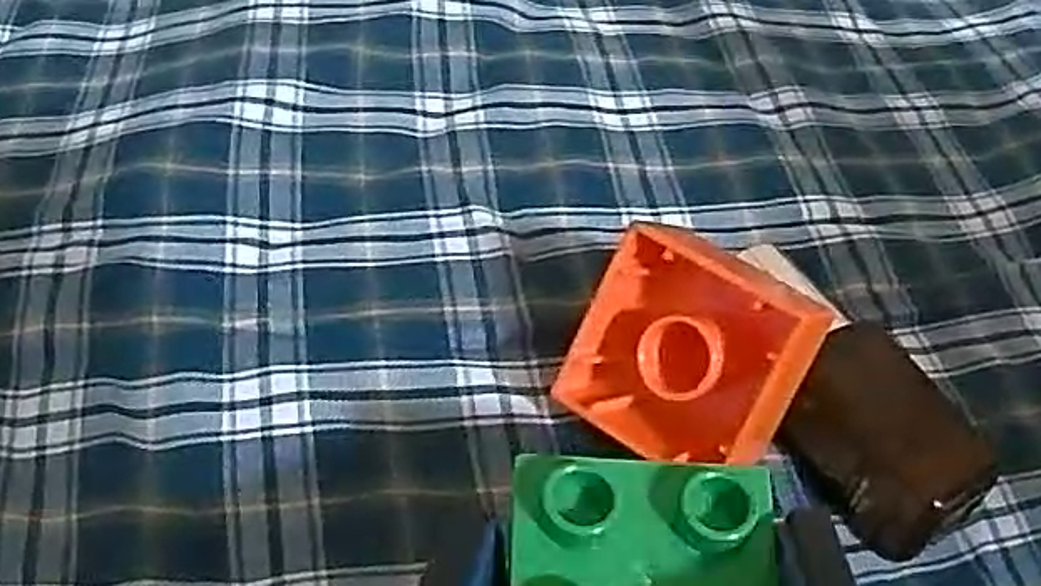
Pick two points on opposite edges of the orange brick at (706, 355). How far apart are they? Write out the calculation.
Physical size ≈ 3.5 cm
Opposite edges: (593, 292), (793, 404)
Size in pixels = √((793 − 593)² + (404 − 292)²) = 229 px
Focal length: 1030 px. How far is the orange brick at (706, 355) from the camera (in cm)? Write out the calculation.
Distance from the camera = focal length × physical size ÷ size in pixels = 1030 × 3.5 ÷ 229 = 15.7 cm
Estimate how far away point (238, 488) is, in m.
0.15
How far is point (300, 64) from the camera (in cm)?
21.6
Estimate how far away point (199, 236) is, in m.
0.18
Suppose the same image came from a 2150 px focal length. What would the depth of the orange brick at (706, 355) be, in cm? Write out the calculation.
Distance from the camera = focal length × physical size ÷ size in pixels = 2150 × 3.5 ÷ 229 = 32.9 cm
